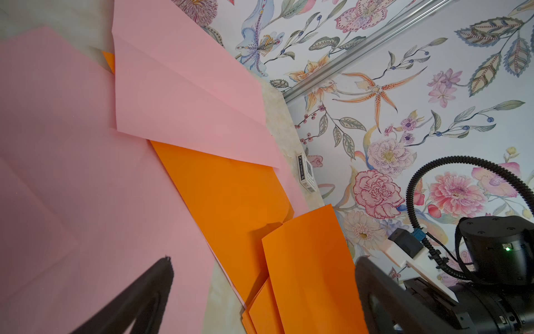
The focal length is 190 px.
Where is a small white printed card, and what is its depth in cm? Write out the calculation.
Pixel: (305, 173)
Edge pixels: (300, 153), (310, 192)
Span in the image = sqrt((310 - 300)^2 + (192 - 153)^2) = 40 px
Real span: about 10.6 cm
Depth = focal length * real span / span in the image = 190 * 10.6 / 40 = 50.4 cm
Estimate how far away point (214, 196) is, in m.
0.217
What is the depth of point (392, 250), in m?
0.271
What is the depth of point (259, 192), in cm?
29.6
